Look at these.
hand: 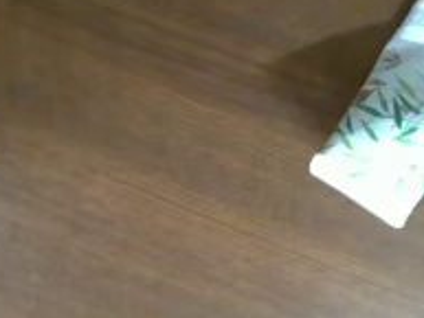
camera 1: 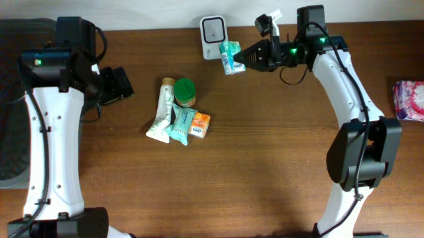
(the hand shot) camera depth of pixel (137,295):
38.6 cm
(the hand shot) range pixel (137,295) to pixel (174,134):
8.9 cm
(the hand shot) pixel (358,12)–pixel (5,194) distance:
20.4 cm
